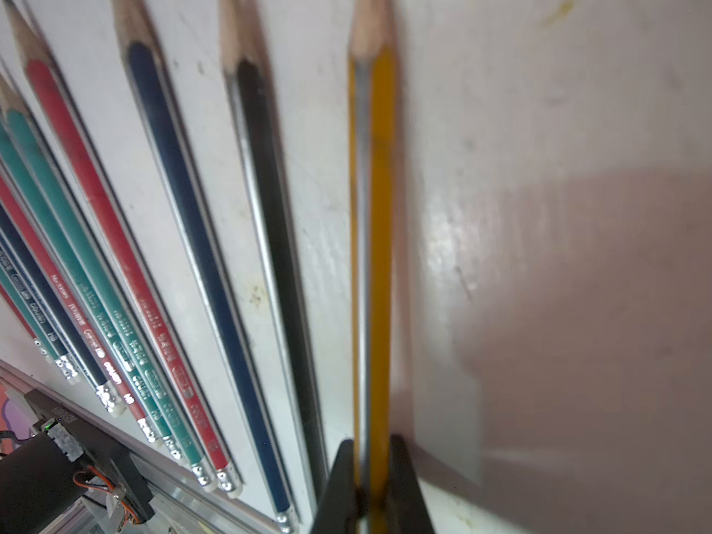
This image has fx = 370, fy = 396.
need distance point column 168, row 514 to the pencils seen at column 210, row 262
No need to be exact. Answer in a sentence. In the real scene, point column 168, row 514 and the pencils seen at column 210, row 262 are separated by 0.27m, point to point.
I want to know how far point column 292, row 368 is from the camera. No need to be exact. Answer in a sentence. In camera coordinates, point column 292, row 368 has a depth of 0.10m.
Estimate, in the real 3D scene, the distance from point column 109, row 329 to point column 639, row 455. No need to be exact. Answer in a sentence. Between point column 109, row 329 and point column 639, row 455, the distance is 0.19m.
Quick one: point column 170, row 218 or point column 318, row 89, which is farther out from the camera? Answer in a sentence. Of point column 318, row 89 and point column 170, row 218, the more remote from the camera is point column 170, row 218.
